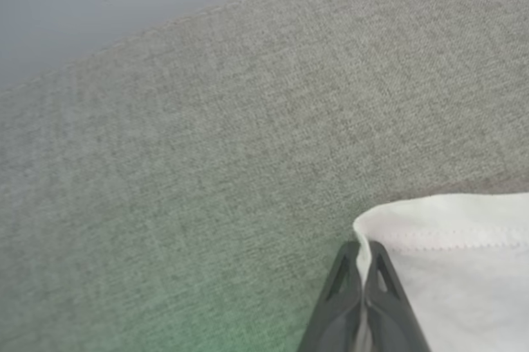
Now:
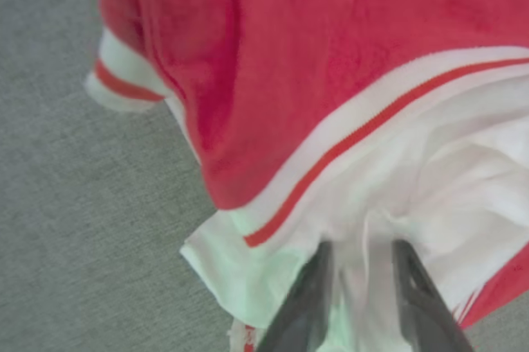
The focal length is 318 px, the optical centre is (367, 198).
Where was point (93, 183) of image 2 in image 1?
out of view
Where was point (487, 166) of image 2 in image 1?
out of view
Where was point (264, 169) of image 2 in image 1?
out of view
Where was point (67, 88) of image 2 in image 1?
out of view
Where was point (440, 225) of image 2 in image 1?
out of view
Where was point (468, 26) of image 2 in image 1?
out of view
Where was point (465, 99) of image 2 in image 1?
out of view
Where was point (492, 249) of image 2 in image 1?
out of view
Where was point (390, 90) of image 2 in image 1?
out of view
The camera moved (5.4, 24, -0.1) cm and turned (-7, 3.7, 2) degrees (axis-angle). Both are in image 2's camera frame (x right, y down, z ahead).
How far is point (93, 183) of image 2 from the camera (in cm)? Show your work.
Match in image 1: out of view, so can't triangulate
Depth ~ 11.1 cm
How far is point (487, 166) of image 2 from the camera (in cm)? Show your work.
Match in image 1: out of view, so can't triangulate
Depth ~ 12.3 cm
